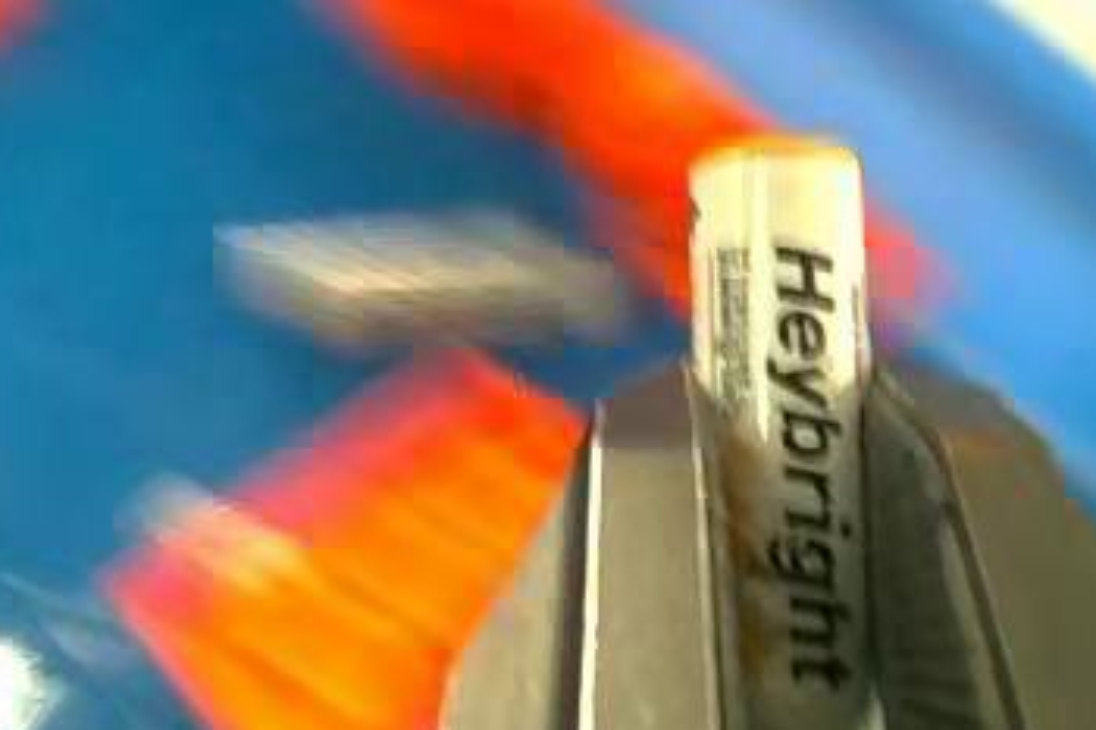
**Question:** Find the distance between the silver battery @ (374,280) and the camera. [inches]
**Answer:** 7.5 in

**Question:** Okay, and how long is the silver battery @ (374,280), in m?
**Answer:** 0.060 m

